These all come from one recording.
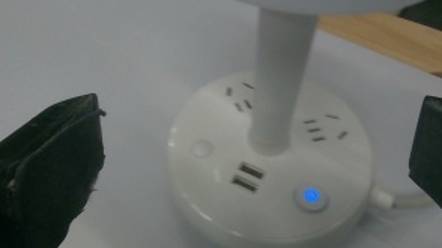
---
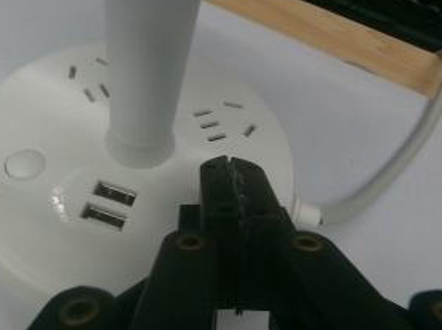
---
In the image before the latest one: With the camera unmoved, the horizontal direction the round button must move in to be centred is left.
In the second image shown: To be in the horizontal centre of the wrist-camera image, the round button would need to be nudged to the right.
